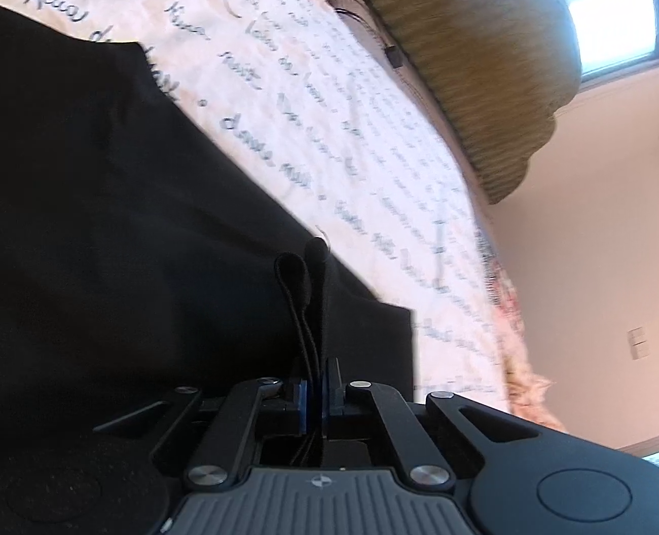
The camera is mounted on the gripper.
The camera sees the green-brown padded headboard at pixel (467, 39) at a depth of 122.1 centimetres.
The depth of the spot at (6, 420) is 7.5 centimetres.
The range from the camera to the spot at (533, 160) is 188.5 centimetres.
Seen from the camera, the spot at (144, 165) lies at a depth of 14.6 centimetres.
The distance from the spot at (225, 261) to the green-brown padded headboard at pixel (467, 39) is 150.2 centimetres.
